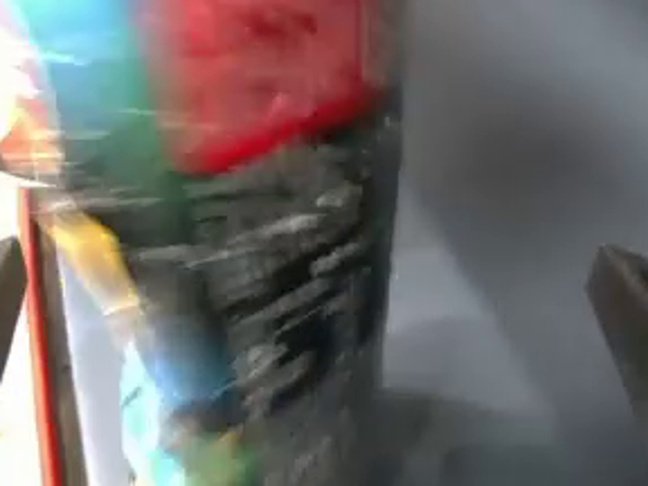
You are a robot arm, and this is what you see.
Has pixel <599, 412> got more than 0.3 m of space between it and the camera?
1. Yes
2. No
2
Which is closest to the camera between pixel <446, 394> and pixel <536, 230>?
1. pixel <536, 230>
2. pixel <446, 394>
2
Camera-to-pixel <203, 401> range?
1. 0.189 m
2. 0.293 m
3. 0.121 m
3
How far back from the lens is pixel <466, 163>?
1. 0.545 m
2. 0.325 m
2
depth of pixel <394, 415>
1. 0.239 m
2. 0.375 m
1
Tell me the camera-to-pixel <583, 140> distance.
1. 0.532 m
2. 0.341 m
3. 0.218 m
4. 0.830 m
2
